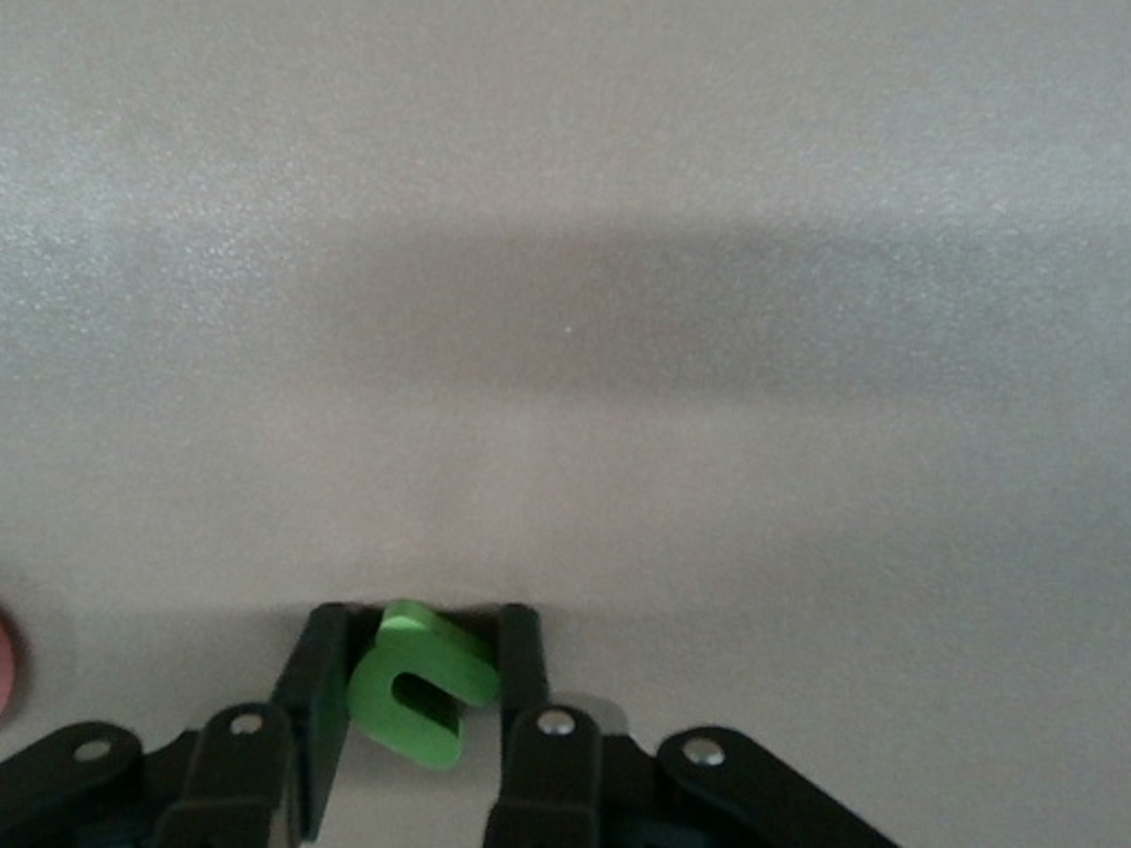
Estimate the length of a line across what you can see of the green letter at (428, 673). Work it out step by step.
Physical size ≈ 2.4 cm
Endpoints: (384, 745), (457, 627)
Apparent size = √((457 − 384)² + (745 − 627)²) = 139 px
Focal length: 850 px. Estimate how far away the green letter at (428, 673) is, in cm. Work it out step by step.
Distance from the camera = focal length × physical size / apparent size = 850 × 2.4 / 139 = 14.7 cm
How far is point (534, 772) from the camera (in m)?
0.105
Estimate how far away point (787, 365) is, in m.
0.153
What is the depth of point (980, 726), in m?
0.160
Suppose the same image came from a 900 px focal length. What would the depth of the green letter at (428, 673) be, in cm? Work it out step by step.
Distance from the camera = focal length × physical size / apparent size = 900 × 2.4 / 139 = 15.5 cm
